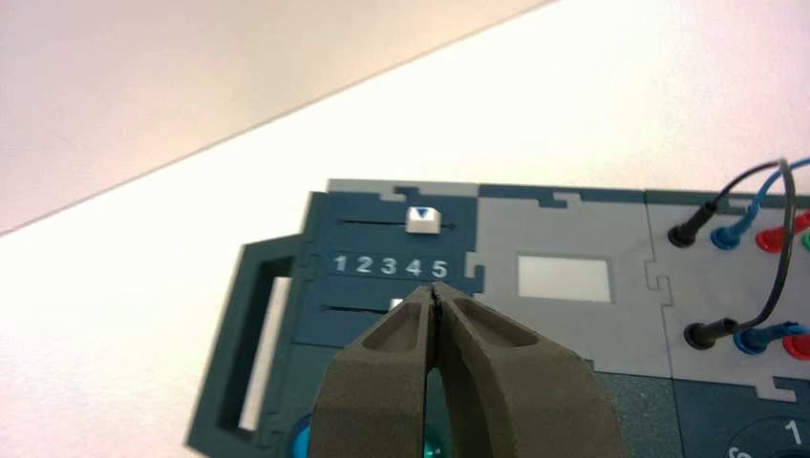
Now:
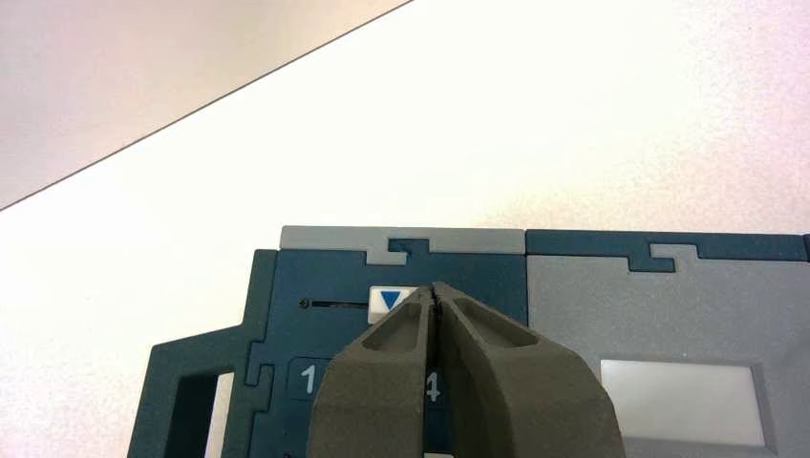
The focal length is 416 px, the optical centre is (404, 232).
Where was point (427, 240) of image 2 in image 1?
[418, 188]
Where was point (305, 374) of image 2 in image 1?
[338, 260]
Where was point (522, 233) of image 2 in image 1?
[476, 185]
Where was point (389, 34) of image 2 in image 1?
[402, 79]
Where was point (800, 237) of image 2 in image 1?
[642, 191]
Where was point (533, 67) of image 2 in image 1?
[503, 104]
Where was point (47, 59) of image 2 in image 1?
[174, 80]
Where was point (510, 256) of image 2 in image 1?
[469, 197]
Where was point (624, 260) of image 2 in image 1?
[536, 201]
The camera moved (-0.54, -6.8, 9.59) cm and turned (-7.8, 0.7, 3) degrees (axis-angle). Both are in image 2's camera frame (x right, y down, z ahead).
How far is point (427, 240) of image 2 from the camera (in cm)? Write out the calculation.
In image 1: (418, 188)
Lens distortion: small
With the camera's turn undone = (418, 188) rotated by (7.8, -0.7, -3) degrees = (409, 129)
Disparity in y = 129 - 240 = -111 px
Pixels from centre = 129 - 232 = -103 px
Depth = (focal length * move down - pixels from centre * move ahead) / disparity = (416 * (-6.8) - (-103) * 9.59) / (-111) = (-2828.8 - (-987.77)) / (-111) = -1841.03 / (-111) = 16.6 cm
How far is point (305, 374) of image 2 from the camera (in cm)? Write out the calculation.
In image 1: (338, 260)
Lens distortion: small
With the camera's turn undone = (338, 260) rotated by (7.8, -0.7, -3) degrees = (333, 207)
Disparity in y = 207 - 374 = -167 px
Pixels from centre = 207 - 232 = -25 px
Depth = (focal length * move down - pixels from centre * move ahead) / disparity = (416 * (-6.8) - (-25) * 9.59) / (-167) = (-2828.8 - (-239.75)) / (-167) = -2589.05 / (-167) = 15.5 cm
